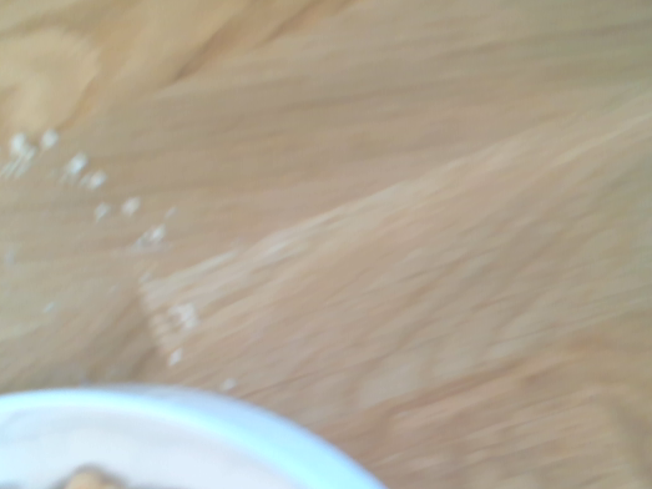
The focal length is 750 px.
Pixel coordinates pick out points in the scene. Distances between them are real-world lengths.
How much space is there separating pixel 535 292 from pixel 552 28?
0.221 ft

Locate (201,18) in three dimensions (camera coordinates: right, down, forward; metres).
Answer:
(-0.034, -0.062, 0.210)

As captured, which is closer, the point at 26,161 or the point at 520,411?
the point at 520,411

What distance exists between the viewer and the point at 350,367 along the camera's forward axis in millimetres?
187

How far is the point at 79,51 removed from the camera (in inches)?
8.41

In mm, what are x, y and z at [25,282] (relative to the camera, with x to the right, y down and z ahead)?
(-81, 10, 205)

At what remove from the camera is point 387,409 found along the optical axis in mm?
184

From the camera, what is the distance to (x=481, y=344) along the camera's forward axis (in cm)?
18.2

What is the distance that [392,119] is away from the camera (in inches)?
7.71

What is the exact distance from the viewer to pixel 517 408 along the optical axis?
17.9 cm

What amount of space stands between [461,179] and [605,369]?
0.186 feet

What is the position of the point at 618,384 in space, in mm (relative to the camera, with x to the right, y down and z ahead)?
(68, 32, 176)

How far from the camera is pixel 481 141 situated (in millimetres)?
191

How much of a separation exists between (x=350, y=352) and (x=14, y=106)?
11.7 cm

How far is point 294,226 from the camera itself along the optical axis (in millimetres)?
195

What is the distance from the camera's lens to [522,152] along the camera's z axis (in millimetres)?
189

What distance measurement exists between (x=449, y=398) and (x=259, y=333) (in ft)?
0.163

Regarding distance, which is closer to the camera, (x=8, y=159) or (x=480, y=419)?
(x=480, y=419)

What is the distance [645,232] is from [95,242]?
139 millimetres
